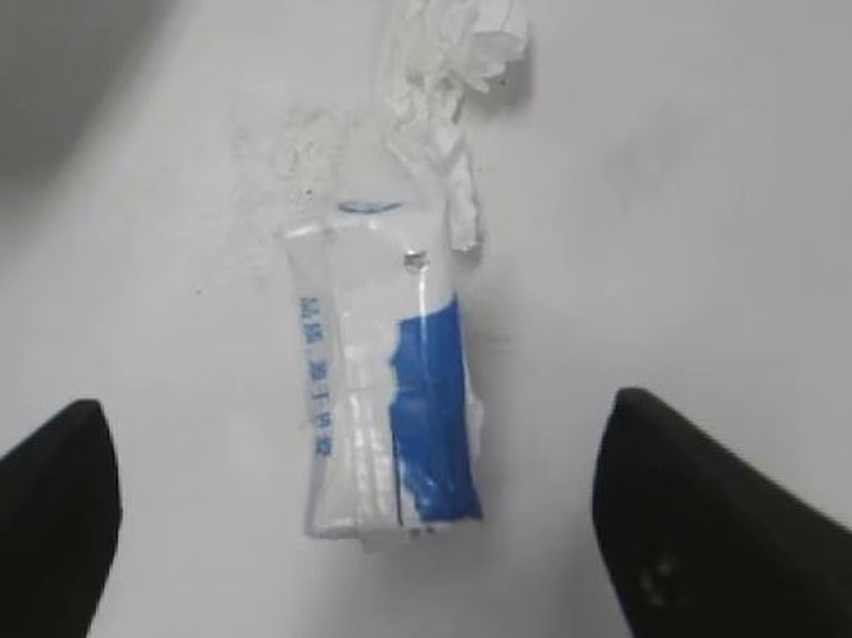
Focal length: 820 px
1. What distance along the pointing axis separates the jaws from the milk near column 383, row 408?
0.036 metres more.
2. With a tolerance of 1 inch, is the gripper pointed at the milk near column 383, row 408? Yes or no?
yes
